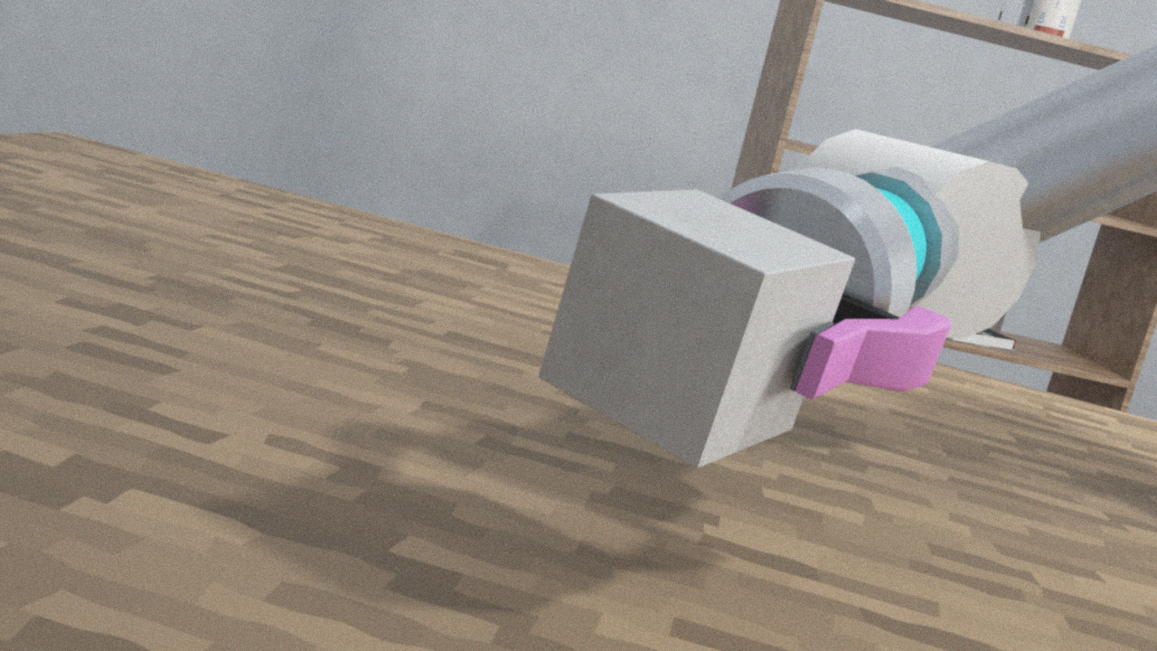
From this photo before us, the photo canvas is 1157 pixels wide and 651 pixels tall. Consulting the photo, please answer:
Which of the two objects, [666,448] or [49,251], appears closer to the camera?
[666,448]

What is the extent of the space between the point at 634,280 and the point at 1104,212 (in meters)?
0.33

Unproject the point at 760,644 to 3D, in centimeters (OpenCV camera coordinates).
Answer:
(5.2, 9.1, 34.7)

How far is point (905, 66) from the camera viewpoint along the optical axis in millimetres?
3911

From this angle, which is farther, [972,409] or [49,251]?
[972,409]

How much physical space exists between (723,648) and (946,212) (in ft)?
0.86

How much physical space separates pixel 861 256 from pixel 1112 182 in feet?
0.69

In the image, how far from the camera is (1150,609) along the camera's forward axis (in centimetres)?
45.4

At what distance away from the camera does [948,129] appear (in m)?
3.97

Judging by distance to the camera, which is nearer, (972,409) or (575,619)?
(575,619)

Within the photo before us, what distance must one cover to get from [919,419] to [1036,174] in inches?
6.96

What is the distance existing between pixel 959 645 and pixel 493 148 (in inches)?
141.20

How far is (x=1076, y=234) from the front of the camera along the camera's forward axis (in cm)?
407.8

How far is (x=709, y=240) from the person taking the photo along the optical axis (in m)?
0.33

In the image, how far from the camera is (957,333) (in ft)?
1.82

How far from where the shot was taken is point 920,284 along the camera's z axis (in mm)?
513

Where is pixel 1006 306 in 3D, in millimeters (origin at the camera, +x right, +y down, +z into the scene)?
(199, -9, 564)

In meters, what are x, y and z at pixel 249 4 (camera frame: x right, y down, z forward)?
(-1.013, -0.988, 3.731)

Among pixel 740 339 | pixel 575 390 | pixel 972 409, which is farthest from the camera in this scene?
pixel 972 409

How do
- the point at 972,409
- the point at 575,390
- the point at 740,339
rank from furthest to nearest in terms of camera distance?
the point at 972,409, the point at 575,390, the point at 740,339

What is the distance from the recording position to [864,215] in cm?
40.7

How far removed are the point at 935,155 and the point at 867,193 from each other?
5.53 inches

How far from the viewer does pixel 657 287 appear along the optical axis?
1.081 ft
